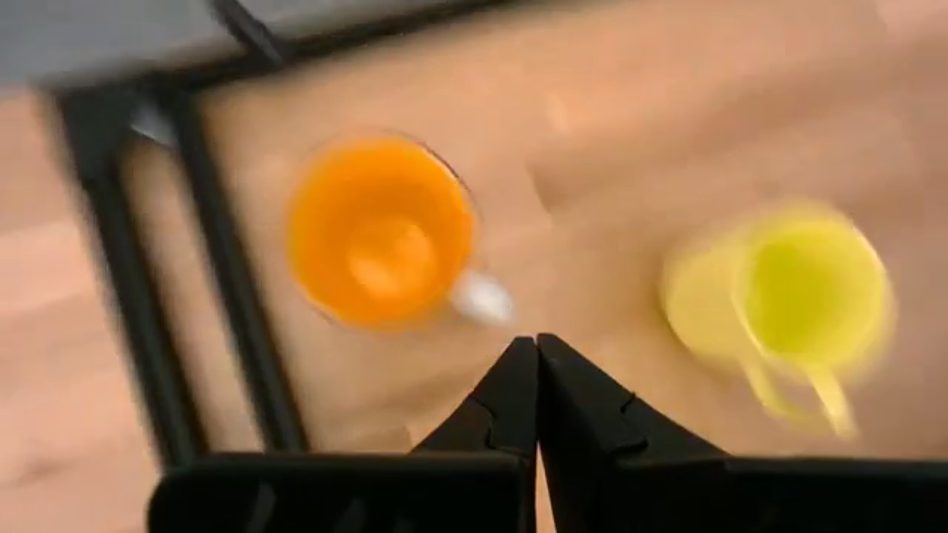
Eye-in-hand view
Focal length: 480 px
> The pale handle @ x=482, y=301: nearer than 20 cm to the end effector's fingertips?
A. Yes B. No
A
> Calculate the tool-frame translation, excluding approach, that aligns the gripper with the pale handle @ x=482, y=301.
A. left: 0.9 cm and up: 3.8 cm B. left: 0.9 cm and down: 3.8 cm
B
